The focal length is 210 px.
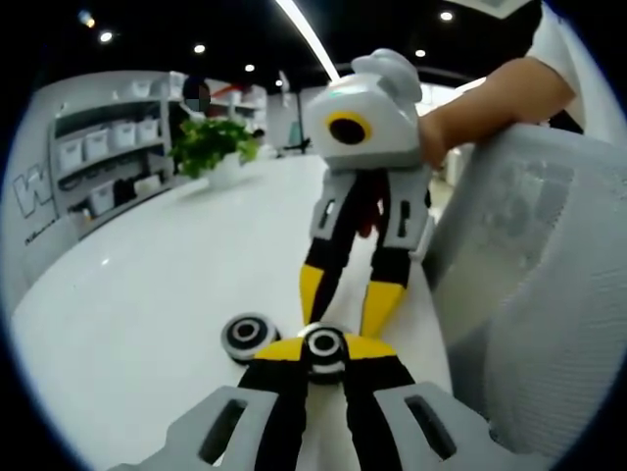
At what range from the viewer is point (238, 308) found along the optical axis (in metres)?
0.179

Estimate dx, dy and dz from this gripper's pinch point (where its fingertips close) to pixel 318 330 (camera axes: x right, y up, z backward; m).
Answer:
(-0.004, -0.001, -0.017)

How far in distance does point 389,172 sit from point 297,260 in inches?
5.97

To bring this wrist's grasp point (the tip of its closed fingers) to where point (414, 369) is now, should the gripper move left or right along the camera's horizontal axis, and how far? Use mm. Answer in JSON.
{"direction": "right", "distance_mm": 62}

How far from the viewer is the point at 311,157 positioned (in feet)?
4.805

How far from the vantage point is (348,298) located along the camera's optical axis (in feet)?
0.606

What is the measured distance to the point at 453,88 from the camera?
3.310m

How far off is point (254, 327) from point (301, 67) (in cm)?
528.4

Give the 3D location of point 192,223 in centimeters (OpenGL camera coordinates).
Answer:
(-28.7, 4.2, -40.8)

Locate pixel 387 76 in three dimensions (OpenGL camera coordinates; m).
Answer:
(0.041, 0.101, -0.093)

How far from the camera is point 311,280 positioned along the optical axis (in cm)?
14.9

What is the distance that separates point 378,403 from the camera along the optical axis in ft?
0.167

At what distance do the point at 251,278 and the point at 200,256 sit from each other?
112 mm

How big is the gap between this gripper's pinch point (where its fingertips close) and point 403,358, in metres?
0.061

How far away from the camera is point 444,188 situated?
3483 millimetres

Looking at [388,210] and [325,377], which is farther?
[388,210]

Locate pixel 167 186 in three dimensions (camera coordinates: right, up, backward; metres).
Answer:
(-1.702, 0.611, -1.817)

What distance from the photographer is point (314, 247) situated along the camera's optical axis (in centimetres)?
15.8

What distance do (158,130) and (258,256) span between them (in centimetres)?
256.6

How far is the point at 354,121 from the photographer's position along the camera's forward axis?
106mm

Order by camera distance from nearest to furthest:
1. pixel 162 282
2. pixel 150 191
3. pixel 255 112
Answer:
pixel 162 282
pixel 150 191
pixel 255 112

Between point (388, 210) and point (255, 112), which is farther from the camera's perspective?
point (255, 112)

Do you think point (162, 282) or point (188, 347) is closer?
point (188, 347)

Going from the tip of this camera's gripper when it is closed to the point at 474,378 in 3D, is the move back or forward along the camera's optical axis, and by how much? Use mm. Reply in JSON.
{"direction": "back", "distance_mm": 21}

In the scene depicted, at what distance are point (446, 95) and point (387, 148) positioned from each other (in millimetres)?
5724

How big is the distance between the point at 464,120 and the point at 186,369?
1.121 feet

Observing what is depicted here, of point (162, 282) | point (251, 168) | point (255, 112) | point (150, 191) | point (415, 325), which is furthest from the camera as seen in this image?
point (255, 112)
